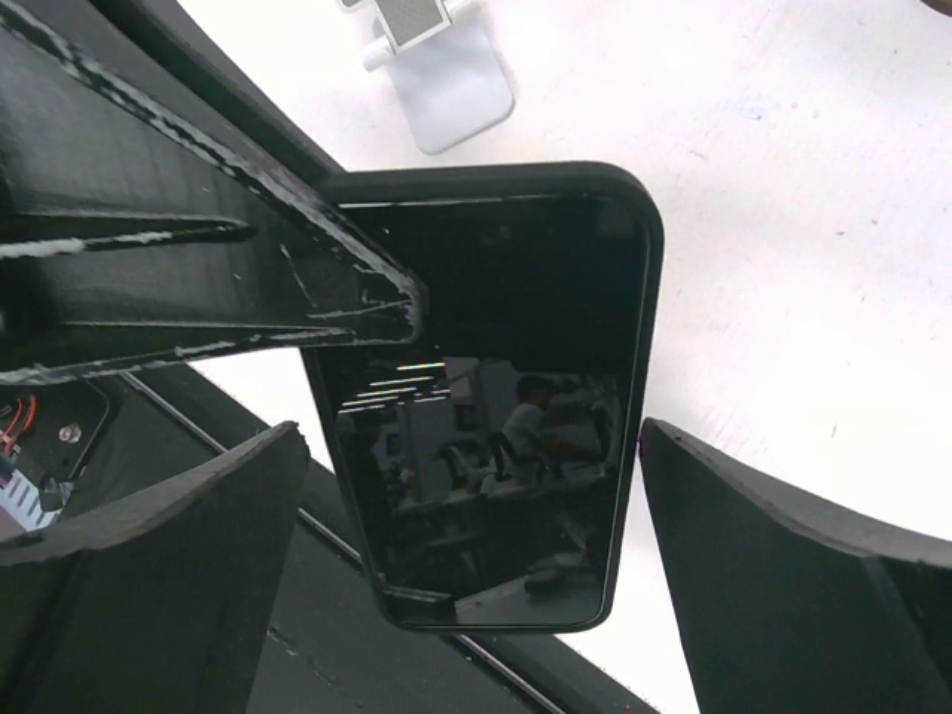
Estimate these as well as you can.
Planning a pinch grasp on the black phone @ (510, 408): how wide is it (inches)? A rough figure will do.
3 in

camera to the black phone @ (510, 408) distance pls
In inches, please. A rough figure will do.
5 in

